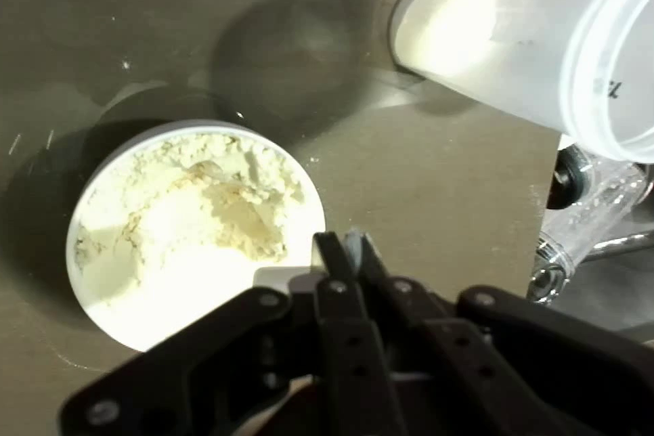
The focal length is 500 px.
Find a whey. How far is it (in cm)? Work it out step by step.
Pixel: (202, 214)
Opposite edges: (83, 279), (296, 168)
Span in the image = sqrt((296 - 83)^2 + (279 - 168)^2) = 240 px
Real span ≈ 14.4 cm
Distance = focal length * real span / span in the image = 500 * 14.4 / 240 = 30.0 cm
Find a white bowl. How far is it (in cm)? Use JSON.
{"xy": [112, 324], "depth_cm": 30.5}
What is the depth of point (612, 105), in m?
0.260
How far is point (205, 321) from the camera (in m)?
0.113
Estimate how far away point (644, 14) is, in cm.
24.5
